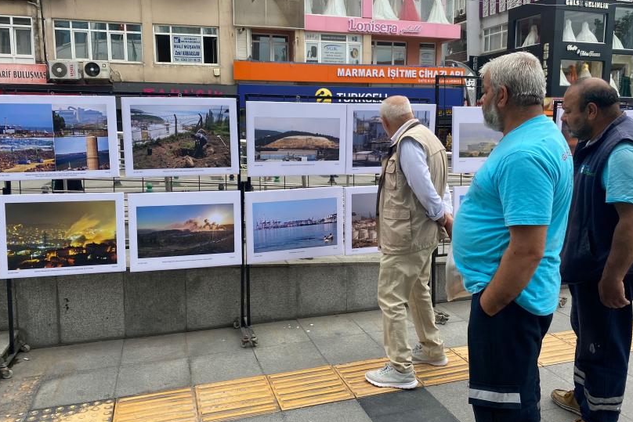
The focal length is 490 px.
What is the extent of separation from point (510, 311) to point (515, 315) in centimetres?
2

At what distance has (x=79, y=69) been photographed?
21.1 meters

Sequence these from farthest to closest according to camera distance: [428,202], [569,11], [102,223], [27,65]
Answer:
[569,11]
[27,65]
[102,223]
[428,202]

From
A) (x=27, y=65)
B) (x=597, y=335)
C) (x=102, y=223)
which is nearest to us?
(x=597, y=335)

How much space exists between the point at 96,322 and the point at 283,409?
200cm

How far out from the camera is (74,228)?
3815 mm

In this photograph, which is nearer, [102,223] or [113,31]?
[102,223]

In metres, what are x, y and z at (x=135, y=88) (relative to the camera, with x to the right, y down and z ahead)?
(-8.17, -5.50, 22.09)

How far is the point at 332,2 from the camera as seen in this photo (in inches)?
997

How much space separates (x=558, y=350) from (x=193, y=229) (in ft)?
10.4

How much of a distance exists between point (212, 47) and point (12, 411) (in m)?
22.7

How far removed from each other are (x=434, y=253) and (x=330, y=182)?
1392 mm

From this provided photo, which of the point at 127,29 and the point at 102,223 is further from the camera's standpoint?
the point at 127,29

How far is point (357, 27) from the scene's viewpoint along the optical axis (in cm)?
2567

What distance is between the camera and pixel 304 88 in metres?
25.4

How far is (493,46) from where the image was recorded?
37624mm

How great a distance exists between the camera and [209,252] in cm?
410

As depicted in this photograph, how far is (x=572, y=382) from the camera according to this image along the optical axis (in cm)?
350

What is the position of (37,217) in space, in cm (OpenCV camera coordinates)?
(-212, 5, 374)

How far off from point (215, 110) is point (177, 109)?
303 mm

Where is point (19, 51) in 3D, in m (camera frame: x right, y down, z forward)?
(-12.97, -6.99, 21.47)

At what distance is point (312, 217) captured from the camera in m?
4.35

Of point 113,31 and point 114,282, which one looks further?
point 113,31
